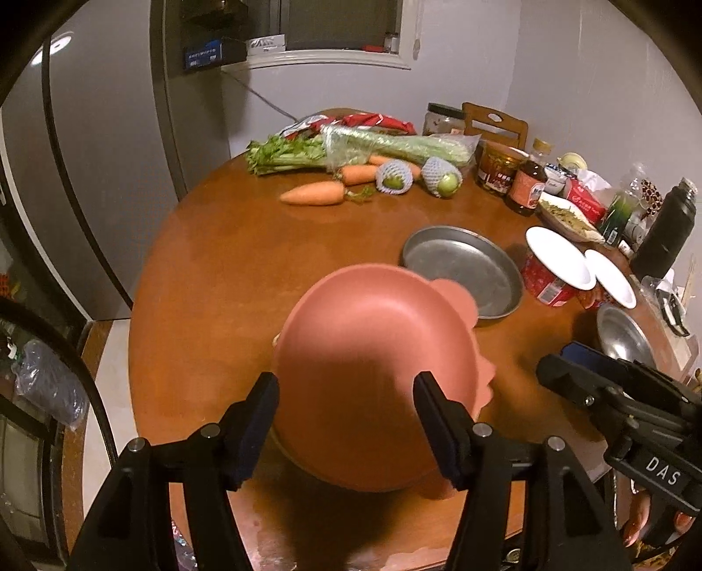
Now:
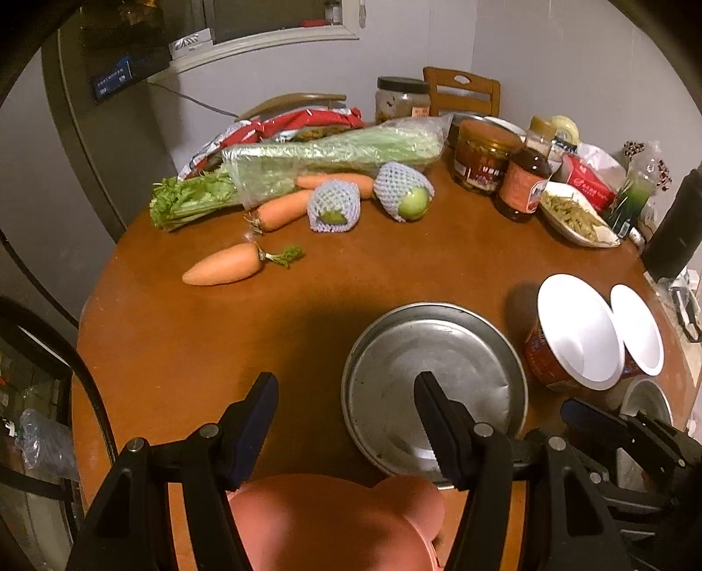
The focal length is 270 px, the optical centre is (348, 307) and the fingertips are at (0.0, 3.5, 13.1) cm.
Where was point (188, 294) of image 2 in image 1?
[282, 210]
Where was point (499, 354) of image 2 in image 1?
[503, 268]
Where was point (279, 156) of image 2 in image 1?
[361, 138]
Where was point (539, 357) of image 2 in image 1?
[530, 271]
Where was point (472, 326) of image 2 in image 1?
[485, 249]
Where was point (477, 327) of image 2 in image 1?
[488, 249]
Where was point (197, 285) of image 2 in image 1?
[292, 203]
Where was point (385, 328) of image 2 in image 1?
[426, 238]
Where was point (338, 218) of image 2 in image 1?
[397, 183]
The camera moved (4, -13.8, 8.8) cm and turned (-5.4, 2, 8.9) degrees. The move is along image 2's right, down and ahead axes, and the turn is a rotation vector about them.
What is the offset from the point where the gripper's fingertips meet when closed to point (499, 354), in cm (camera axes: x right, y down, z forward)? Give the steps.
Match in image 1: (503, 268)
Lens distortion: too large to triangulate
Depth by eye ≈ 19.4 cm
Right of the camera ≈ 12.3 cm
Down from the camera ≈ 3.8 cm
From the fingertips = (right, down, depth) - fingertips = (12.3, 3.8, 19.4) - (0.0, 3.5, 13.1) = (12.3, 0.3, 6.3) cm
Between the fingers? no
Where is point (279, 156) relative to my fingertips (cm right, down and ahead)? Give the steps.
Match in image 1: (361, 138)
Lens distortion: too large to triangulate
Depth by eye ≈ 26.1 cm
Right of the camera ≈ -7.7 cm
Down from the camera ≈ -16.8 cm
From the fingertips = (right, down, depth) - fingertips = (-7.7, -16.8, 26.1) - (0.0, 3.5, 13.1) = (-7.7, -20.3, 13.0) cm
Between the fingers? no
